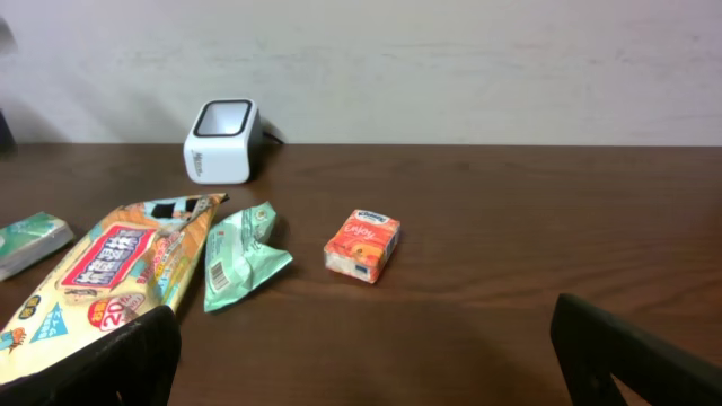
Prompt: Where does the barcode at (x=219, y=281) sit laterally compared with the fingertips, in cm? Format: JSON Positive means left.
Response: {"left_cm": 11.8}

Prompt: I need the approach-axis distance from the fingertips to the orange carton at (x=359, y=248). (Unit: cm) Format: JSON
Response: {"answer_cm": 21.1}

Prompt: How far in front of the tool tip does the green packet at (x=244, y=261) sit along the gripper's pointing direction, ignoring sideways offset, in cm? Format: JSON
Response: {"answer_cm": 18.9}

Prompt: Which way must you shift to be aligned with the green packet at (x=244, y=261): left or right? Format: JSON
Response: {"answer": "left"}

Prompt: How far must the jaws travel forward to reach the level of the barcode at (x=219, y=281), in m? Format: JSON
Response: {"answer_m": 0.181}

